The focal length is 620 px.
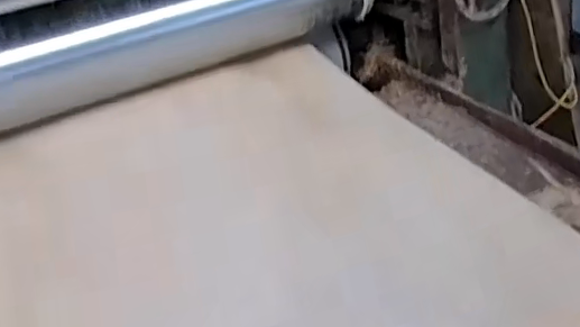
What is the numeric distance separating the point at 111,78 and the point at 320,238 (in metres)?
0.741

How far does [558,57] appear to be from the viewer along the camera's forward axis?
1.369 meters

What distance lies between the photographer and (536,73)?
139.3 cm

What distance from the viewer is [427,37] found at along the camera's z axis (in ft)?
4.845

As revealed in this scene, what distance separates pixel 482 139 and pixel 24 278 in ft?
2.638

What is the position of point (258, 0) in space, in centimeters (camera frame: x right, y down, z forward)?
(-6.4, -35.3, 136.5)

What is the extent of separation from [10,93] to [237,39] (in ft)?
1.512

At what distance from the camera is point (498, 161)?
42.88 inches

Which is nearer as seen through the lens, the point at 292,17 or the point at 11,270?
the point at 11,270

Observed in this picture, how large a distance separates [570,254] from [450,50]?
27.82 inches

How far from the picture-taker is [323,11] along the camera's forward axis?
1.420 m

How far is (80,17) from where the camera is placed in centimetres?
127.5

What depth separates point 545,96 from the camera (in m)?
1.419

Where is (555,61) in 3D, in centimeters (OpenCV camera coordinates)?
(62.3, -23.9, 137.4)

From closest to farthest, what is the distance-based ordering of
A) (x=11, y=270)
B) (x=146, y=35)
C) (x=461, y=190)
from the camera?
(x=461, y=190) < (x=11, y=270) < (x=146, y=35)

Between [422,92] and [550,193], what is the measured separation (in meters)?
0.427

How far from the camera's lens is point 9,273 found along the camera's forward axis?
1.097 m

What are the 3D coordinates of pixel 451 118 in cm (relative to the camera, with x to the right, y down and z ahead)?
(32.4, -9.0, 121.5)

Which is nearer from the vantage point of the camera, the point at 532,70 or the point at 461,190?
the point at 461,190

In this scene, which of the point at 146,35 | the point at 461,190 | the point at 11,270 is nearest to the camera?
the point at 461,190

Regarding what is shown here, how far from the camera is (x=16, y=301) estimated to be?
1044mm

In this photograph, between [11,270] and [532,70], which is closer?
[11,270]

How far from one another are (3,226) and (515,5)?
3.643 feet
